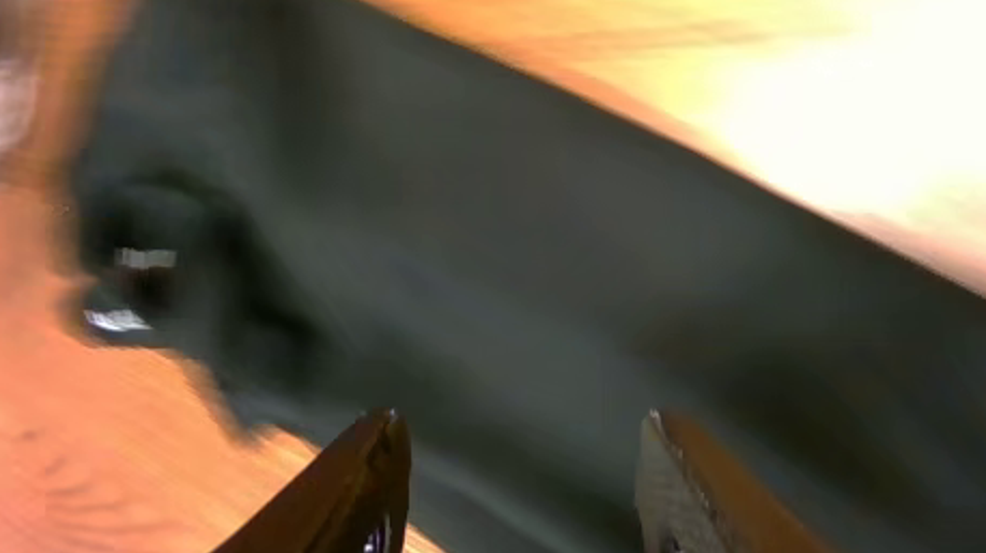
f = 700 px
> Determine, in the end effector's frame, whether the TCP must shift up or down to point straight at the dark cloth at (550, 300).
down
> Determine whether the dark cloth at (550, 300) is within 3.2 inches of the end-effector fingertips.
no
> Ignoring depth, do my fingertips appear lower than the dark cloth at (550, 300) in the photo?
yes
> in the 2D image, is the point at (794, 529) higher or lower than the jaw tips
lower
